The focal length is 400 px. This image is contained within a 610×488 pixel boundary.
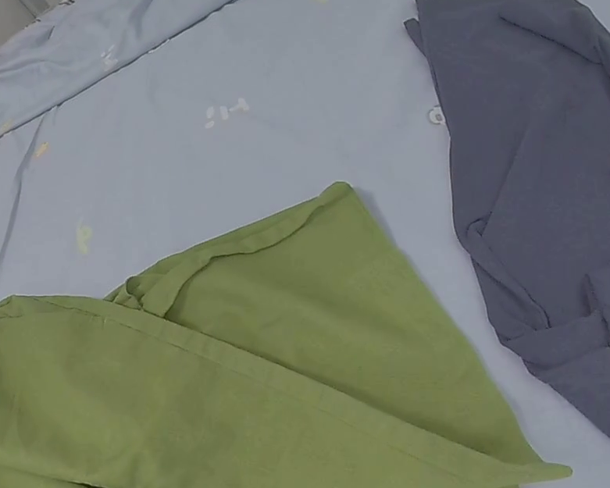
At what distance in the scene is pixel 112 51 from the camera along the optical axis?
56.0 cm

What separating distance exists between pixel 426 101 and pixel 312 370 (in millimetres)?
258

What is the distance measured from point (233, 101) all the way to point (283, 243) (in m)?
0.200

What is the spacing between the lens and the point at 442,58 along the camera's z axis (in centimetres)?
38.7

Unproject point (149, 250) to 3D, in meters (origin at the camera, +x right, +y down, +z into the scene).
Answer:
(-0.138, 0.003, 0.350)

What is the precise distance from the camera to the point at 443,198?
1.042ft

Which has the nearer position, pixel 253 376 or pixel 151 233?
pixel 253 376

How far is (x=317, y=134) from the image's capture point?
37.8cm

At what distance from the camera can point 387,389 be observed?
241mm

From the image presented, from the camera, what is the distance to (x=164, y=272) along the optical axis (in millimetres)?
323

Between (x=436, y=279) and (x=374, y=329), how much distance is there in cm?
5.6

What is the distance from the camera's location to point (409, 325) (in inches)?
10.37

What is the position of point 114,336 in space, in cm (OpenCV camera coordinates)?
(-14.5, 7.1, 28.4)

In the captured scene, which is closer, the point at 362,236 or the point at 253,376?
the point at 253,376

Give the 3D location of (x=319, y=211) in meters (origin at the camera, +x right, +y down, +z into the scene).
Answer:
(0.011, -0.024, 0.324)

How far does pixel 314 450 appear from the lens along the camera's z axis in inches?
8.86

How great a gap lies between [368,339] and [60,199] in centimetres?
38.8

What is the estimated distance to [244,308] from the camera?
28.6cm

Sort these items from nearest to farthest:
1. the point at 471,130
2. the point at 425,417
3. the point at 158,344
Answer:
1. the point at 425,417
2. the point at 158,344
3. the point at 471,130

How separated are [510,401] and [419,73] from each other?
0.294 meters

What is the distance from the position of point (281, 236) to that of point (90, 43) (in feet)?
1.679

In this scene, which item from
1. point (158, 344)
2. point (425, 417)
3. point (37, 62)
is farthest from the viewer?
point (37, 62)

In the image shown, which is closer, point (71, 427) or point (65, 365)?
point (71, 427)
